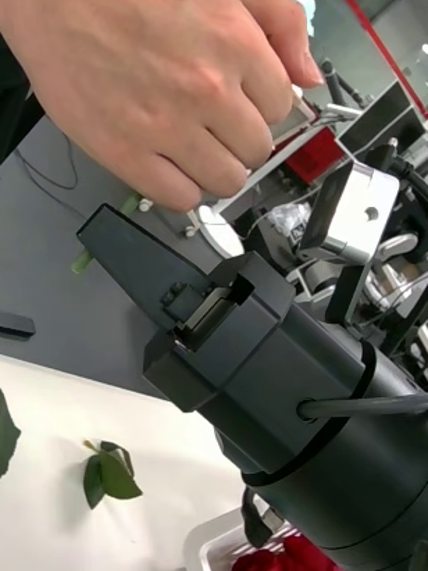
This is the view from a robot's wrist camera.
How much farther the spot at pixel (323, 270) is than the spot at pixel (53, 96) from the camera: 211.7 cm.
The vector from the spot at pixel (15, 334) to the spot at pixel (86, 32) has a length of 159.5 cm.
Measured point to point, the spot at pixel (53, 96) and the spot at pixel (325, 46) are 603.7 cm apart.
